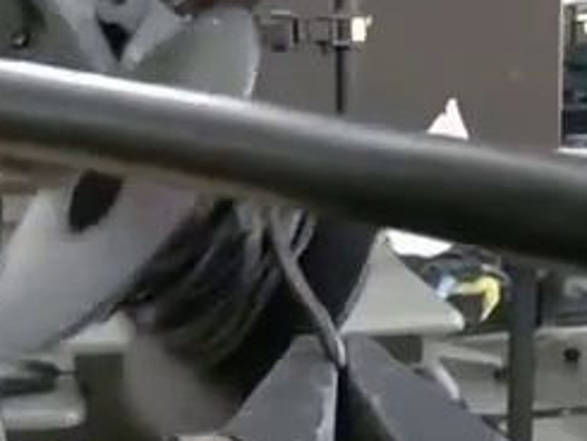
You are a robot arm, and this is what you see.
lens-to-spot at pixel (566, 85) distance:
3.57 m
camera depth of the spot at pixel (286, 85):
2.79 m
estimated depth of the spot at pixel (480, 49):
3.25 m
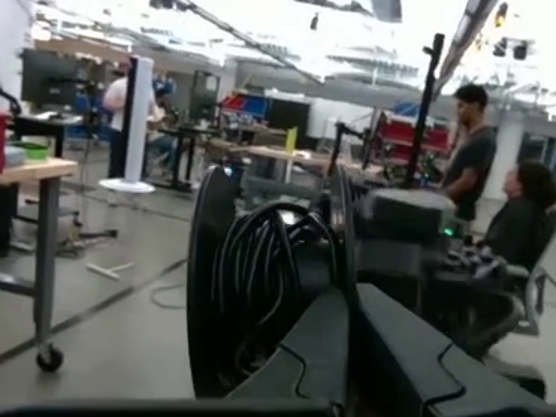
lens-to-spot at pixel (274, 21) distance:
5.75 m
camera depth of the spot at pixel (514, 96):
5.43 m
estimated depth of the spot at pixel (384, 413):
0.07 m
